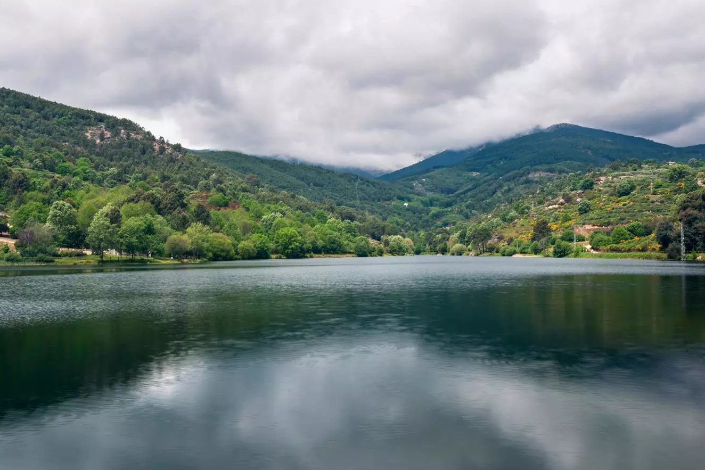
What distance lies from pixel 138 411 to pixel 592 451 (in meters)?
14.7

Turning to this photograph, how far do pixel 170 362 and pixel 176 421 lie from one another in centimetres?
890

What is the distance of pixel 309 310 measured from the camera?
4542 cm

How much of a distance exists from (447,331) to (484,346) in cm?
538

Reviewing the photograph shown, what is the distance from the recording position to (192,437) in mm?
16427

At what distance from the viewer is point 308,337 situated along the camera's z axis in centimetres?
3289

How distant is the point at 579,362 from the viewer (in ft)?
82.8

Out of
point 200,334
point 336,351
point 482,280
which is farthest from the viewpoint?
point 482,280

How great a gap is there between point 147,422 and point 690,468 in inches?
627

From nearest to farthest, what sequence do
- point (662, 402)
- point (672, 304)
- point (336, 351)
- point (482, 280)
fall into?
point (662, 402), point (336, 351), point (672, 304), point (482, 280)

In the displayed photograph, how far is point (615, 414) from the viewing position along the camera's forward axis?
59.0ft

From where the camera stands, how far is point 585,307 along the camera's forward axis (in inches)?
1751

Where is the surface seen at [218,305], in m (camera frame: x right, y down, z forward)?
(-12.05, 6.37, 48.05)

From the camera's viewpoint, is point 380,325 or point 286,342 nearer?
point 286,342

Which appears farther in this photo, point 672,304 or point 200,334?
point 672,304

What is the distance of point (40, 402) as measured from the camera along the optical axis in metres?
19.9

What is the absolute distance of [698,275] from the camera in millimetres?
76631

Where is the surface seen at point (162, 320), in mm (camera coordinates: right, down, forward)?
(-13990, 6315, 39387)

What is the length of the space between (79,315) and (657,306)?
4679cm

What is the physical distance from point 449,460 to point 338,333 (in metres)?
19.9

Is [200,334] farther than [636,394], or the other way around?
[200,334]

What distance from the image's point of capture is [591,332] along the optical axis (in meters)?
33.0

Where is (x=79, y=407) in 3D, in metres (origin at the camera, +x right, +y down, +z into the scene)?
(-9.86, 6.24, 19.38)
